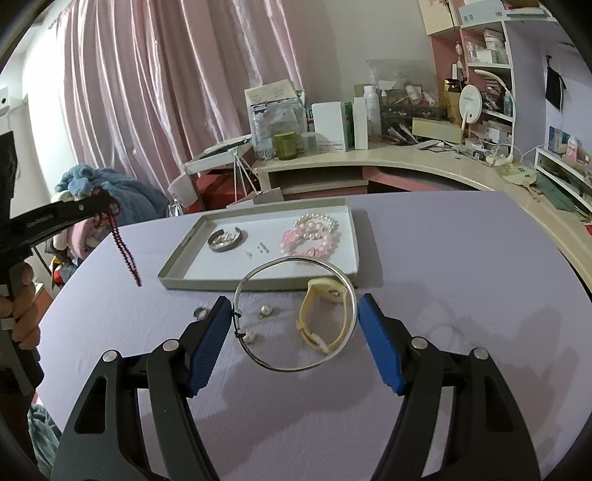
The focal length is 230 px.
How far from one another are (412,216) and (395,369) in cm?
36.2

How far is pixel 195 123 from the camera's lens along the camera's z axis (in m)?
0.979

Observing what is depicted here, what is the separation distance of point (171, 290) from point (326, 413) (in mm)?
288

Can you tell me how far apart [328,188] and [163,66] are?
1013 millimetres

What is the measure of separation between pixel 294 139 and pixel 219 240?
0.520 meters

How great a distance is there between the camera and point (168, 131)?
934mm

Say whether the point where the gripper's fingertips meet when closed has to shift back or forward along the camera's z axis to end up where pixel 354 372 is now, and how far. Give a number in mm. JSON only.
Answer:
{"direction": "forward", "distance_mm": 55}

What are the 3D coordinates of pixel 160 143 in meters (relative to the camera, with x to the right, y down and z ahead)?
(-0.728, -0.522, 0.998)

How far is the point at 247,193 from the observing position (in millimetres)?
796

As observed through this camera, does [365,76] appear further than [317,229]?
Yes

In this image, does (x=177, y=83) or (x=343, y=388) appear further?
(x=177, y=83)

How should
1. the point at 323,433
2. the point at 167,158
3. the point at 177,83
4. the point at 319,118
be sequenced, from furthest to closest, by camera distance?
the point at 167,158, the point at 177,83, the point at 319,118, the point at 323,433

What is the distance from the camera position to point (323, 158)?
749 millimetres

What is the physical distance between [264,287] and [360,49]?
1139mm

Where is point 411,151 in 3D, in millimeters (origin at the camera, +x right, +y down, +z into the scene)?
(423, -325, 708)

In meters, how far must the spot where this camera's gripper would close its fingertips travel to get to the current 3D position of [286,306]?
0.144

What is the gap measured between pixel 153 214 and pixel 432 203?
129.1 centimetres

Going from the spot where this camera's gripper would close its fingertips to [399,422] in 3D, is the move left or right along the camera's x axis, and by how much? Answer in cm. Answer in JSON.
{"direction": "right", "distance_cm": 2.6}

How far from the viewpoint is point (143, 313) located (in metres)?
0.287

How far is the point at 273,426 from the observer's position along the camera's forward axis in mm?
152

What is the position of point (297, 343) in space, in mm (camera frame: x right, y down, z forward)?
(2, 108, 222)

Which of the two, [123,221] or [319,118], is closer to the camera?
[319,118]

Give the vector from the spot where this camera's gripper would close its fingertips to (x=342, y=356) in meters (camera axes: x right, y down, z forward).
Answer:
(0.045, 0.078, 0.073)

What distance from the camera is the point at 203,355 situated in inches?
2.81

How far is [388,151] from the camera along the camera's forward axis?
72.9 cm

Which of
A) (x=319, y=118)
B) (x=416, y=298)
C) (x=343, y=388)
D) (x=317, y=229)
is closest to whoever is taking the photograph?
(x=343, y=388)

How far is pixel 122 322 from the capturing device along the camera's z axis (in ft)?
0.902
